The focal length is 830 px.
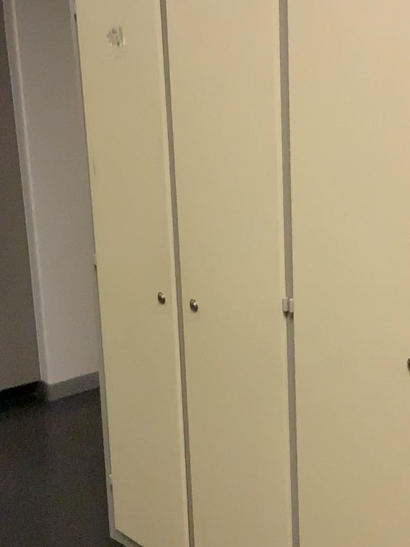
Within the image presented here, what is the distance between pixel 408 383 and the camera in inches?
61.4

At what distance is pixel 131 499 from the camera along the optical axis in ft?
8.10

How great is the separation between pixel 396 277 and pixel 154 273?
81 centimetres

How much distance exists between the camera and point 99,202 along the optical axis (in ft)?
7.24

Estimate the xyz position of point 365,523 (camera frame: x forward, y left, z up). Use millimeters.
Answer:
(1708, -332, -518)

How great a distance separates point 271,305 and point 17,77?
2.47 m

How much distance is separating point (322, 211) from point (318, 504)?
2.13 feet

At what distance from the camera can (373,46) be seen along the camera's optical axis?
1486mm

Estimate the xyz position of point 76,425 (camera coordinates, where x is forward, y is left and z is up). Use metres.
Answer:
(3.69, 0.57, -0.67)

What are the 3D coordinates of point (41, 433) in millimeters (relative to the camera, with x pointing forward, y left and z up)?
(3636, 710, -695)

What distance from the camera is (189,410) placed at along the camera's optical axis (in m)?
2.16

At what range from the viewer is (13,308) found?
4053 mm

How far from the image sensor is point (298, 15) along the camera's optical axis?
161cm

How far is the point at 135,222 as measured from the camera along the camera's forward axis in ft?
7.14

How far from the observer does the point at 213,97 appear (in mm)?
1860
